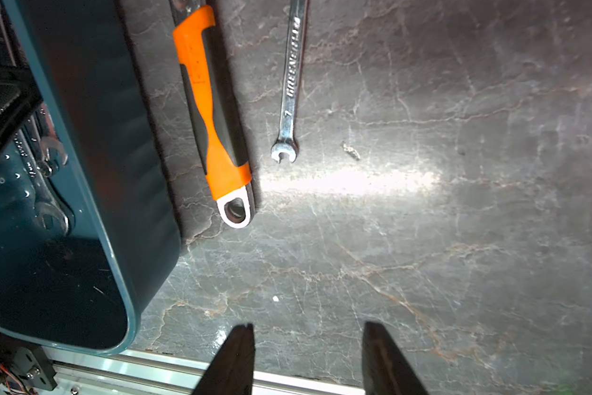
In the wrist camera image, what side-to-side and up-down translation aligns the tool tip with the box seen at x=90, y=79, in centimetres?
=> Left by 10.4 cm; up by 5.3 cm
What forward advance puts the fingertips level with the box seen at x=90, y=79, in centimetres?
=> 9.0 cm
